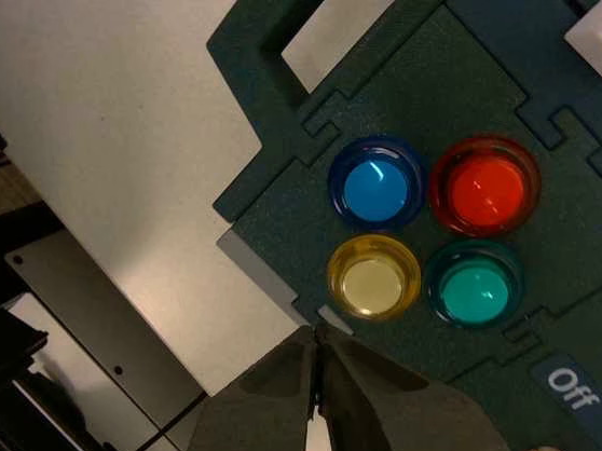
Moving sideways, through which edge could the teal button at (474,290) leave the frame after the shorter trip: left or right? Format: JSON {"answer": "right"}
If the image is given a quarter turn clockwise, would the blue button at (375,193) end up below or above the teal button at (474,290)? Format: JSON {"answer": "above"}
